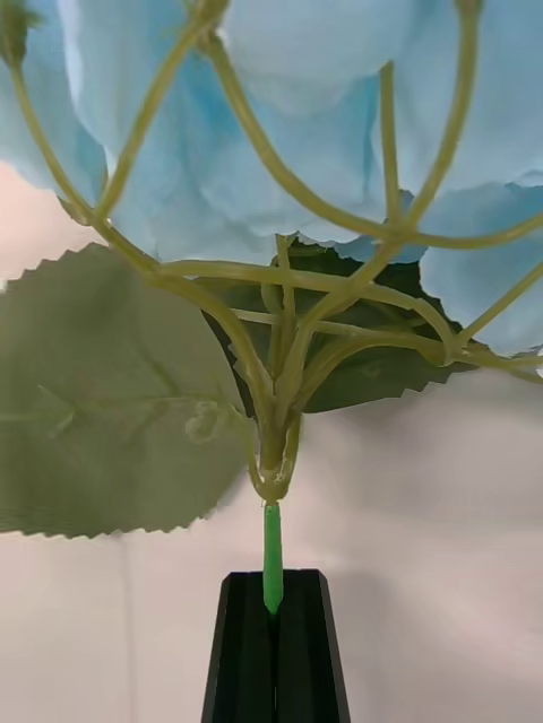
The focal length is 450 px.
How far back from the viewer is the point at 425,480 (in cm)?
10.9

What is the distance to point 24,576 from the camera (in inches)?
6.27

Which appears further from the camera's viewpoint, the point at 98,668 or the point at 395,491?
the point at 98,668

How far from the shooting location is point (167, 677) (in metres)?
0.14

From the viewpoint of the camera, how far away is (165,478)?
12.8 cm

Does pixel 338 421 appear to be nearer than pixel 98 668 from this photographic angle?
Yes

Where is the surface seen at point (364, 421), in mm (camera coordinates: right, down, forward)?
(25, 15, 114)

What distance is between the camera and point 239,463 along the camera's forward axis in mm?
123

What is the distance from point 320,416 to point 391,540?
3.6 centimetres

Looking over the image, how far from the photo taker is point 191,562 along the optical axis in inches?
5.26

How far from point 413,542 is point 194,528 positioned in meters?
0.06

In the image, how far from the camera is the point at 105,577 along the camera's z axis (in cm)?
14.6

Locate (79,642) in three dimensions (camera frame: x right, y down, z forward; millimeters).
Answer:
(-64, 96, 151)

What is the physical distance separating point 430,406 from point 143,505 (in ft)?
0.28

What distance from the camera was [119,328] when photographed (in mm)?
128

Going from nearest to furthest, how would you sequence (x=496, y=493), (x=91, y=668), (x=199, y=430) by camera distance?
(x=496, y=493), (x=199, y=430), (x=91, y=668)

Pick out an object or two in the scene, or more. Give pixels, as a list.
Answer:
- blue flower [283,123]
- large green leaf [102,395]

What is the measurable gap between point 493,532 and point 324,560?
0.141ft
